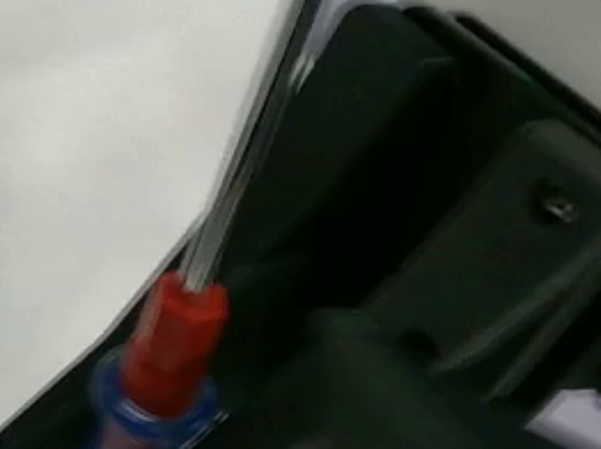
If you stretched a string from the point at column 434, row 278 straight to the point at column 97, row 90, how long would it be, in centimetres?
32.8 centimetres
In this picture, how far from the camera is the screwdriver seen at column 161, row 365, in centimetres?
14.3 centimetres
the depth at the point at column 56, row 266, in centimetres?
41.7 centimetres
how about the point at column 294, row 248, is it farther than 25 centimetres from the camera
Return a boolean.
false
